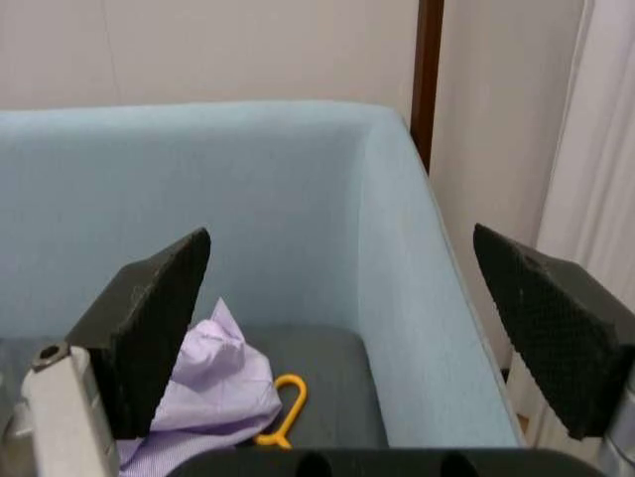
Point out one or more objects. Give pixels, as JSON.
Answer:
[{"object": "shirt", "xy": [204, 389]}]

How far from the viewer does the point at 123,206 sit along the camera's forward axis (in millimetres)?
413

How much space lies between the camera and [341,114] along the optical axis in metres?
0.47

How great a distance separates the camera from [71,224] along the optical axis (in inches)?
16.53
